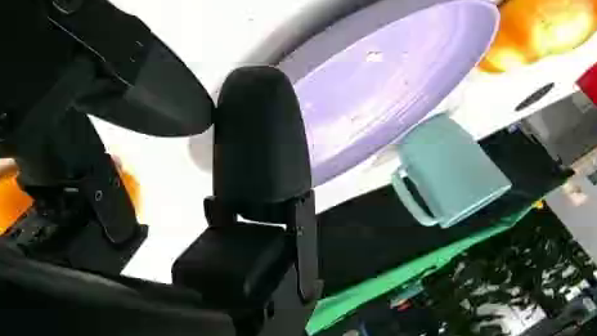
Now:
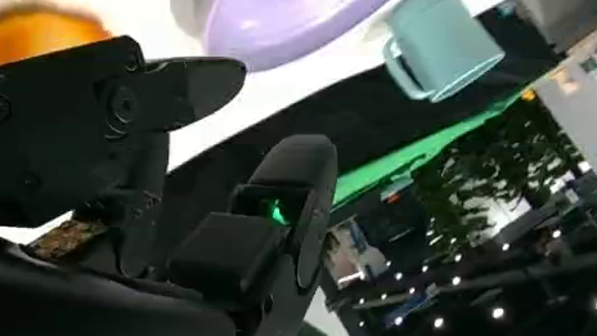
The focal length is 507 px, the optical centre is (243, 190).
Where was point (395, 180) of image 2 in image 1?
[406, 288]
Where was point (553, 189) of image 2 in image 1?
[569, 297]
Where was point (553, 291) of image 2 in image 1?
out of view
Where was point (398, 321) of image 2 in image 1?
out of view
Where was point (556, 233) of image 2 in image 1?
out of view
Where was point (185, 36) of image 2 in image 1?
[201, 171]
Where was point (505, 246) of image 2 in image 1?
out of view
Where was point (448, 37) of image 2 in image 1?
[456, 168]
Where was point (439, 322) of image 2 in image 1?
out of view
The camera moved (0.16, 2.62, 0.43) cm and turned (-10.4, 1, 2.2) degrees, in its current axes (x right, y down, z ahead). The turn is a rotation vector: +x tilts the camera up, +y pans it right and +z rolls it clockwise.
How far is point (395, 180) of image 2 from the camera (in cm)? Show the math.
Same point in image 1: (406, 288)
Lens distortion: small
With the camera's turn undone = (406, 288) rotated by (10.4, -1, -2.2) degrees = (395, 189)
Disparity in y = 189 - 180 = 9 px, too small to triangulate
Depth ≈ 147.6 cm
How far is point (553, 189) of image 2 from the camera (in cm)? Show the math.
Same point in image 1: (569, 297)
Lens distortion: small
With the camera's turn undone = (569, 297) rotated by (10.4, -1, -2.2) degrees = (553, 191)
Disparity in y = 191 - 189 = 2 px, too small to triangulate
Depth ≈ 392.3 cm
